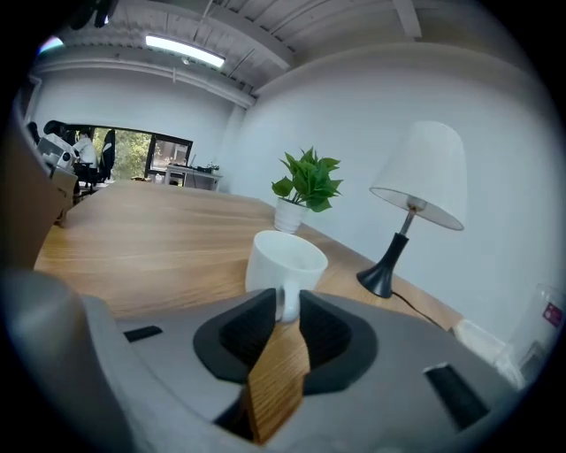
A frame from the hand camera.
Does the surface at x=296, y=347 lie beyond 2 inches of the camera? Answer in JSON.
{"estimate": true}

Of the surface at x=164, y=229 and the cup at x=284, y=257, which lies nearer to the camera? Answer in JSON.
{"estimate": "cup at x=284, y=257"}

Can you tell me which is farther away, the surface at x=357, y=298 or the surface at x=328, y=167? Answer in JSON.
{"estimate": "surface at x=328, y=167"}

